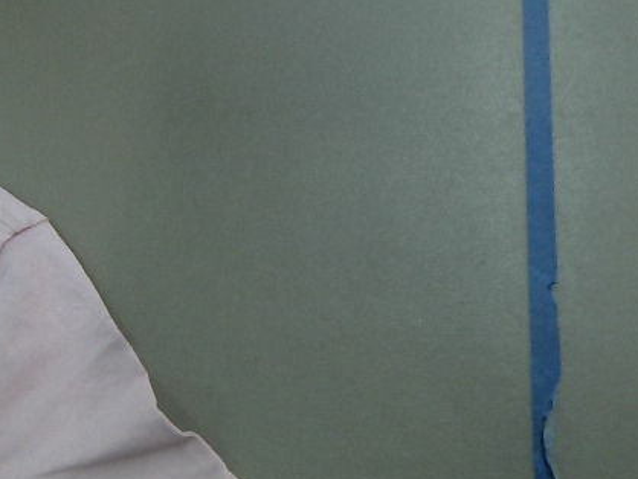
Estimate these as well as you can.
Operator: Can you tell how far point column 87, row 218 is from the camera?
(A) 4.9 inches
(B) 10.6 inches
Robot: B
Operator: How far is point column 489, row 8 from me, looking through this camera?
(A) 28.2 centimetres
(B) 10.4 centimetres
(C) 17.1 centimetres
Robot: A
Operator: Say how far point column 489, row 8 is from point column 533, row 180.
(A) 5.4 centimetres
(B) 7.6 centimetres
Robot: B
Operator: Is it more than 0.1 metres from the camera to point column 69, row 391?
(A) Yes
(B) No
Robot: A
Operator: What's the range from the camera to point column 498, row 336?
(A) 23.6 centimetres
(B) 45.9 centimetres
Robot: A
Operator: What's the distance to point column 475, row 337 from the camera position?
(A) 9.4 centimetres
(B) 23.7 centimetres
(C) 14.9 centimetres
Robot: B
